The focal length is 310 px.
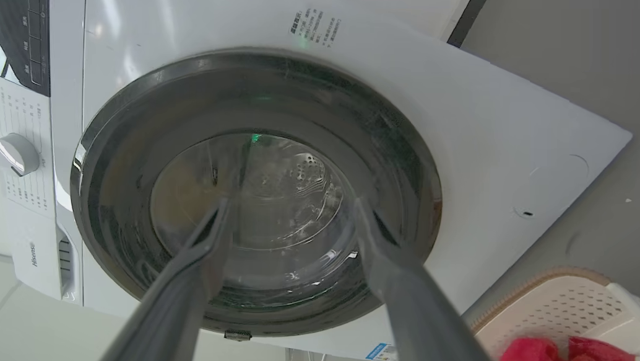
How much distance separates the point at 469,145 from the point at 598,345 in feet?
1.069

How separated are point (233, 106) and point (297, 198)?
0.203 metres

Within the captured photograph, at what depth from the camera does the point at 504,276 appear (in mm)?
588

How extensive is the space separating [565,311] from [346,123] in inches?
15.12

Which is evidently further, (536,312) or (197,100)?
(536,312)

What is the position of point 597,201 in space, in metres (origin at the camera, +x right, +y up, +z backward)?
(0.417, -0.031, -0.486)

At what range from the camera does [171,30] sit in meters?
0.306

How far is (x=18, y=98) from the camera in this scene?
0.354 m

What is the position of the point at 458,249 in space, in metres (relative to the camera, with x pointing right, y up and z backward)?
(0.230, -0.114, -0.531)

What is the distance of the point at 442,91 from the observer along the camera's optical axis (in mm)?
387

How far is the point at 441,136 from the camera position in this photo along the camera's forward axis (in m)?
0.417

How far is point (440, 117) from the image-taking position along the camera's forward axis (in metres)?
0.403

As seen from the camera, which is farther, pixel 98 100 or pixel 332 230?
pixel 332 230

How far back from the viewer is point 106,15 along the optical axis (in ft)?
0.991

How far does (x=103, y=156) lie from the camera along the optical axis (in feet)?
1.092

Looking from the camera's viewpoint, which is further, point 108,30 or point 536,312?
point 536,312

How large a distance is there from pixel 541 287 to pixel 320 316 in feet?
1.080

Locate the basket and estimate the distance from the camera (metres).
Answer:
[570,298], 0.400 metres
